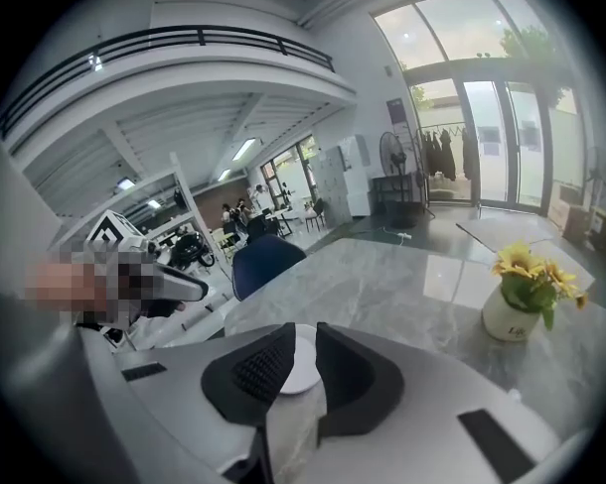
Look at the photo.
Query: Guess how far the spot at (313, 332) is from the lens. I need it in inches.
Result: Around 11.9 in.
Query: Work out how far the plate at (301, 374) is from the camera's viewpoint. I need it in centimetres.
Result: Its depth is about 22.6 cm.
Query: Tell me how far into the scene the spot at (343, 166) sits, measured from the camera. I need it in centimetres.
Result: Maybe 296.7 cm.
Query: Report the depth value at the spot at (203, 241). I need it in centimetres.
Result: I'd estimate 127.0 cm.
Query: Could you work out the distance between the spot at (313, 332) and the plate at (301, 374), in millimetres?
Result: Straight line: 94 mm.
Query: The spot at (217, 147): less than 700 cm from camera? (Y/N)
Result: Y
